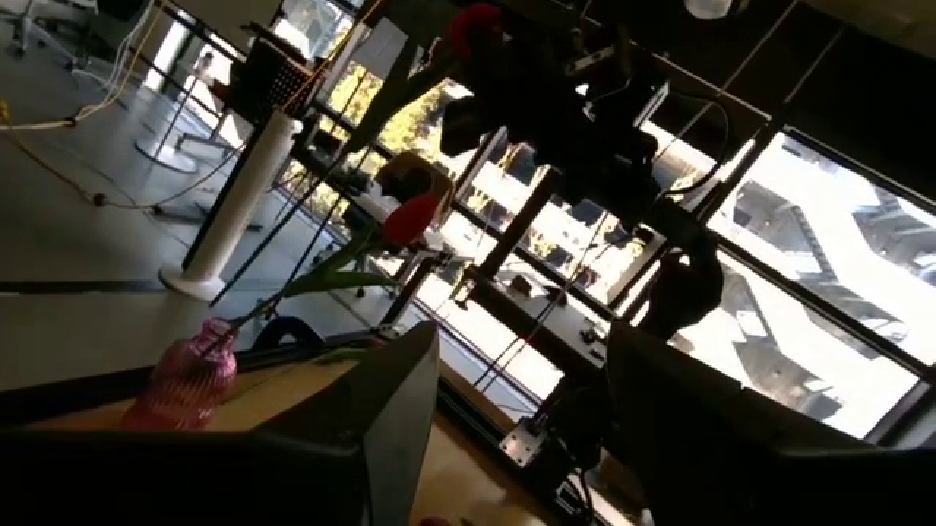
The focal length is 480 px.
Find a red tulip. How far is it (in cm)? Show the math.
Position in the image: (411, 218)
Edge pixels: (390, 241), (433, 198)
Size in the image = √((433 - 390)² + (241 - 198)²) = 61 px
Real size ≈ 4.7 cm
Depth = focal length · real size / size in the image = 480 · 4.7 / 61 = 37.0 cm
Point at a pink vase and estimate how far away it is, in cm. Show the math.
Position in the image: (177, 403)
Edge pixels: (157, 363), (220, 404)
Size in the image = √((220 - 157)² + (404 - 363)²) = 75 px
Real size ≈ 6.2 cm
Depth = focal length · real size / size in the image = 480 · 6.2 / 75 = 39.7 cm
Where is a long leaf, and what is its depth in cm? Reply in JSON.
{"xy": [316, 282], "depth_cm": 36.6}
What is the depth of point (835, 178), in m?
2.940
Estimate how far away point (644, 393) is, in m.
0.083
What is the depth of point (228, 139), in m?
3.842
